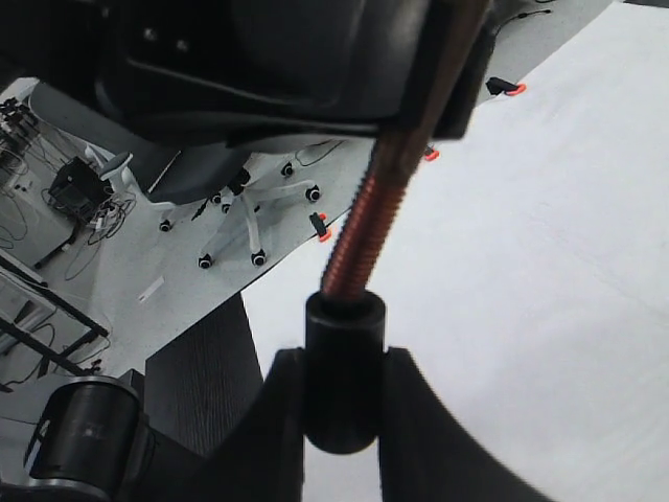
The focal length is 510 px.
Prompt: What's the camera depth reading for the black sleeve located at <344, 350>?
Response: I'd say 0.102 metres.

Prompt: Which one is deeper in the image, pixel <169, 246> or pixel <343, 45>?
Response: Looks like pixel <169, 246>.

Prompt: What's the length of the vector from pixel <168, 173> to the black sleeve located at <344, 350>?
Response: Roughly 2.164 metres.

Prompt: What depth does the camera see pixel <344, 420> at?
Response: Pixel <344, 420> sits about 0.106 metres away.

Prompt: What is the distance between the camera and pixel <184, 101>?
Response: About 0.088 metres from the camera.

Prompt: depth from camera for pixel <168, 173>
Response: It's about 2.129 metres away.

